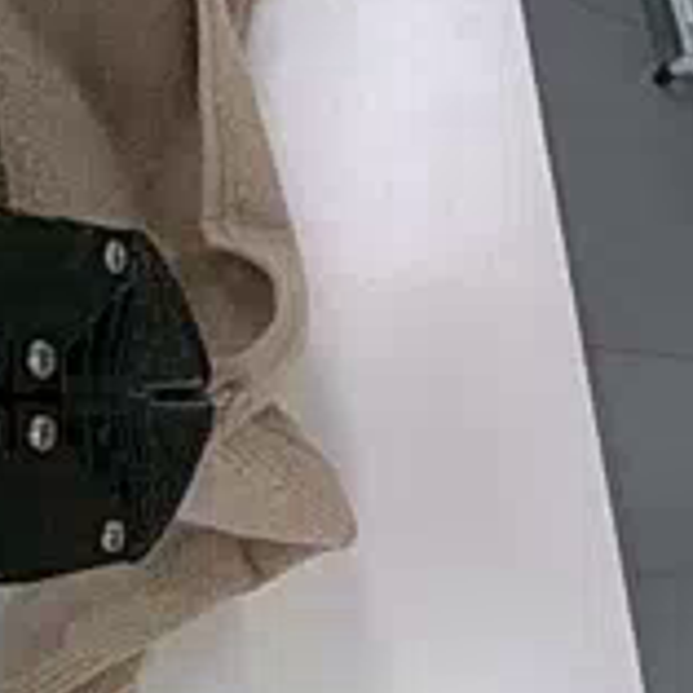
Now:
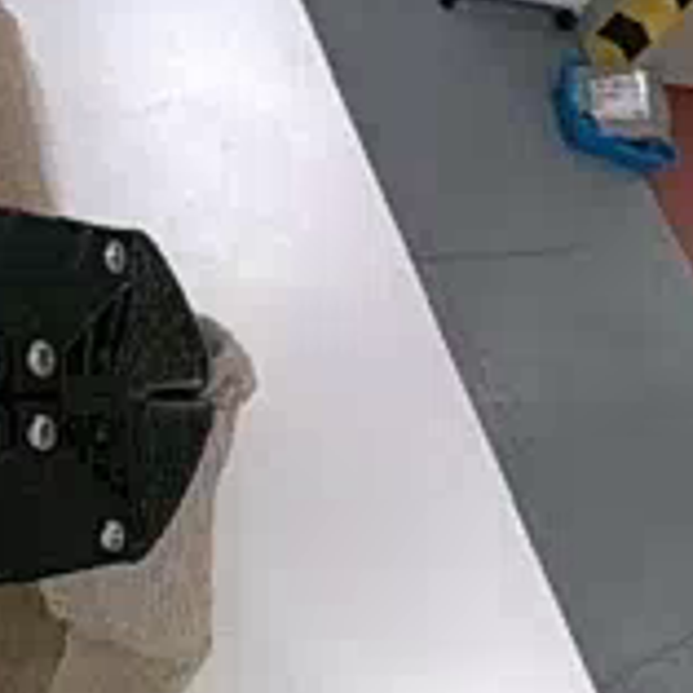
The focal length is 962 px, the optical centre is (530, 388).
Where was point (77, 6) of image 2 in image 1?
[310, 147]
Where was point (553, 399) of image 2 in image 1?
[685, 525]
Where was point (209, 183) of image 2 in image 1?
[413, 389]
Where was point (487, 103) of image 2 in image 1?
[682, 193]
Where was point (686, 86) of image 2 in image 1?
out of view
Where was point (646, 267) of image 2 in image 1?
out of view
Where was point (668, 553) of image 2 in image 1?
out of view
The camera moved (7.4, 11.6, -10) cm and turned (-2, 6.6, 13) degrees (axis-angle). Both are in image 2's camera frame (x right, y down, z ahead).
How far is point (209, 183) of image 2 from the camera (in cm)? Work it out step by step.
In image 1: (413, 389)
Lens distortion: small
Corrected for the turn = (413, 389) rotated by (2, -6.6, -13) degrees = (299, 395)
Disparity in y = 395 - 183 = 212 px
Pixels from centre = 395 - 388 = 7 px
Depth = (focal length * move down - pixels from centre * move ahead) / disparity = (962 * 11.6 - 7 * (-10)) / 212 = (11159.2 - (-70)) / 212 = 11229.2 / 212 = 53.0 cm
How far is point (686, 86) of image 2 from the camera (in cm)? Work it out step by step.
In image 1: out of view, so can't triangulate
Estimated depth: about 269.4 cm
